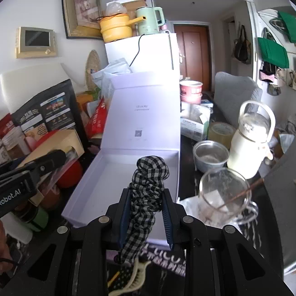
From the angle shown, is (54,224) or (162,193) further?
(54,224)

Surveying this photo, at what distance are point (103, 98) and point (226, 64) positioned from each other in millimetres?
2959

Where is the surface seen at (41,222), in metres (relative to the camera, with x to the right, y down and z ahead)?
(-0.263, 0.181, 0.233)

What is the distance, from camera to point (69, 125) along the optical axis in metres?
0.378

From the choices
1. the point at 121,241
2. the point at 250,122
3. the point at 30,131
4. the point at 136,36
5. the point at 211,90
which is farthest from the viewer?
the point at 211,90

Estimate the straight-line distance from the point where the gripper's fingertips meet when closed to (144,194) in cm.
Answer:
1.8

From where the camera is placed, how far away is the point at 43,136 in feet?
1.029

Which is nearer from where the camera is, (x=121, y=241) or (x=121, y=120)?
(x=121, y=241)

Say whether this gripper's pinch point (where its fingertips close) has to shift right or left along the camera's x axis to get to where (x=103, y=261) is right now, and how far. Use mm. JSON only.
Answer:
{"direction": "left", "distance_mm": 19}

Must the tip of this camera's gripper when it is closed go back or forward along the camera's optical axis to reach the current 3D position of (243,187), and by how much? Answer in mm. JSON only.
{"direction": "forward", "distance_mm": 56}

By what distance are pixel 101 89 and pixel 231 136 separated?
0.578 m

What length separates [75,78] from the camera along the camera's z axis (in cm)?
62.9

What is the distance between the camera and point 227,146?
0.404m

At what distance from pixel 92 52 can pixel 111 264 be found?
786mm

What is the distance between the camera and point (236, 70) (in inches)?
73.56

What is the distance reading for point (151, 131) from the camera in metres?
0.370

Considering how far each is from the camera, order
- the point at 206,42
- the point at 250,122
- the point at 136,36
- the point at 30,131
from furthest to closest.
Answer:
the point at 206,42 → the point at 136,36 → the point at 30,131 → the point at 250,122

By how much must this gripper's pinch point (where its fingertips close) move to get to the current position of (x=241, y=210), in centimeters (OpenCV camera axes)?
(13.2, 4.1, 2.2)

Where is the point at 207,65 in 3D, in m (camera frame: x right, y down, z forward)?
(1.572, -2.219, 3.019)

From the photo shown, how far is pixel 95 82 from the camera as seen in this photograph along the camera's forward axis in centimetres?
58.1

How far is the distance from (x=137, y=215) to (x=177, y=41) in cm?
399.0

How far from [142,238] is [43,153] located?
137mm

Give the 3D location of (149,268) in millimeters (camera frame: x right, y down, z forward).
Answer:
(3, 211, 179)

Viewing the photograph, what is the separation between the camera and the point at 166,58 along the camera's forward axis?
2.692 ft

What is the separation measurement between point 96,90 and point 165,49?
1.872 ft

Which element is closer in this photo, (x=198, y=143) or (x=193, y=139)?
(x=198, y=143)

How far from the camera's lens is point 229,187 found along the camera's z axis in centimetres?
20.2
